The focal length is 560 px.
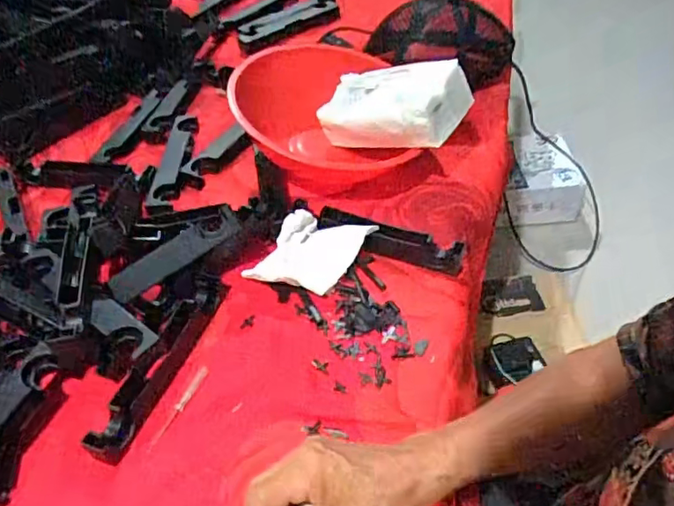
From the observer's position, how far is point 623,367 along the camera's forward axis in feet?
1.273

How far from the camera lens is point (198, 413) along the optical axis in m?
0.490

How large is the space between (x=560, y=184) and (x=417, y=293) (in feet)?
2.851

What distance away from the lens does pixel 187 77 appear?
87.1cm

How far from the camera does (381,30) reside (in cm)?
80.4

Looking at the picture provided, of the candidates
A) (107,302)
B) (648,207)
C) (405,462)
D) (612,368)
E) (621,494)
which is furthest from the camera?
(648,207)

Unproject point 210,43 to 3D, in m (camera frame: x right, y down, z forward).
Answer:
(-0.225, -0.370, 0.983)

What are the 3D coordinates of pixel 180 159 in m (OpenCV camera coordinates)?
(-0.220, -0.132, 0.776)

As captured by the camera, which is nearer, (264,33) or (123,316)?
(123,316)

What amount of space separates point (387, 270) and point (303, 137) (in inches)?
10.42

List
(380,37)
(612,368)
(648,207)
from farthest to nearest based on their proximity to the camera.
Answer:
(648,207), (380,37), (612,368)

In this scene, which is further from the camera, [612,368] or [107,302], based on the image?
[107,302]

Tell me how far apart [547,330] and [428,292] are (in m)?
0.442

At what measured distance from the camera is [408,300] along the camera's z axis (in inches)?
22.60

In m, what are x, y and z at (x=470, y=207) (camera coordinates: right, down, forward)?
(0.163, -0.056, 0.696)

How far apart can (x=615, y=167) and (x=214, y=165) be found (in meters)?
1.255

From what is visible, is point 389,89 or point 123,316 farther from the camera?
point 389,89

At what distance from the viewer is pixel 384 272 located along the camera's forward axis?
59.3 centimetres

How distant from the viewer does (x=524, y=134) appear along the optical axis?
1.350 meters

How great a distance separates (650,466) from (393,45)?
0.681 metres

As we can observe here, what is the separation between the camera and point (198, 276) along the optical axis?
567 mm

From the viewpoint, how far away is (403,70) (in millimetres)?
664

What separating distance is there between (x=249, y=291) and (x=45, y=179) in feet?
1.215
